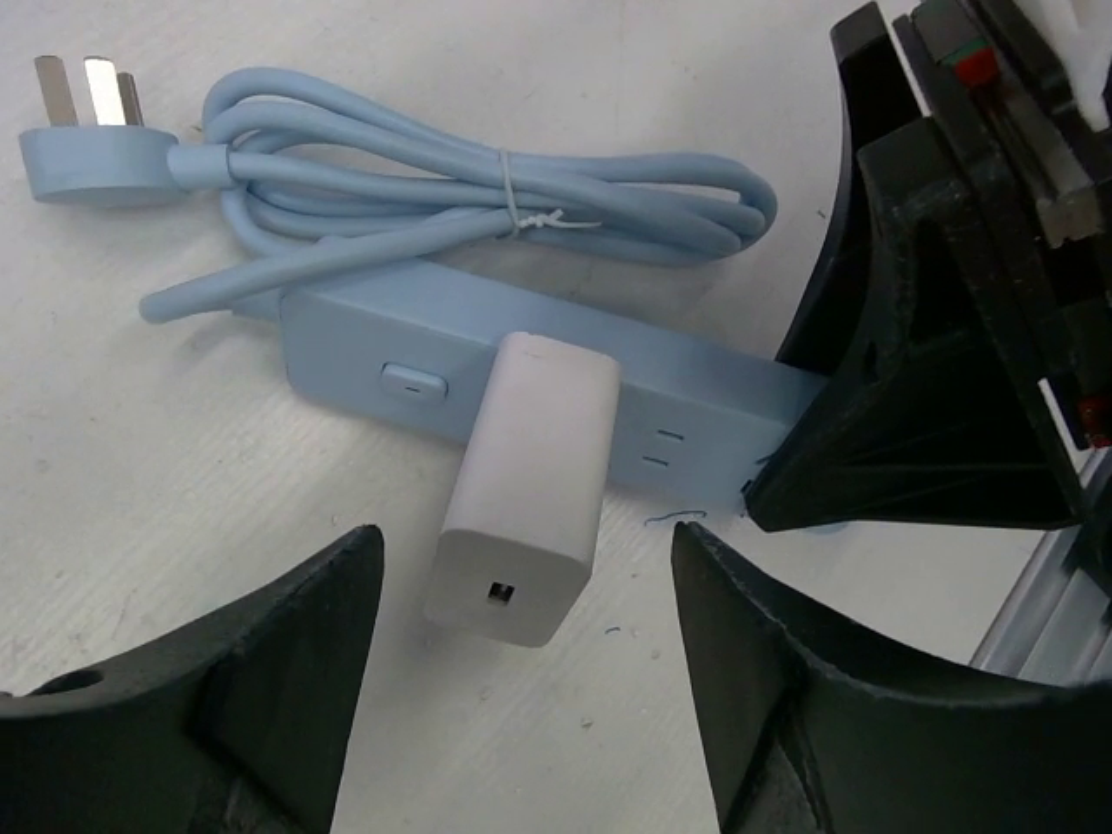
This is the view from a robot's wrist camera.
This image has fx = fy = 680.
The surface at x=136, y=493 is zero centimetres above the table.
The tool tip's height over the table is eight centimetres.
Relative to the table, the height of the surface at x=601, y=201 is five centimetres.
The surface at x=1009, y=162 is fifteen centimetres above the table.
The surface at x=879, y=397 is ten centimetres above the table.
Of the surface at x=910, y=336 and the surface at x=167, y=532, the surface at x=910, y=336 is higher.
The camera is twenty-two centimetres above the table.
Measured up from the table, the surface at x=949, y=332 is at thirteen centimetres.
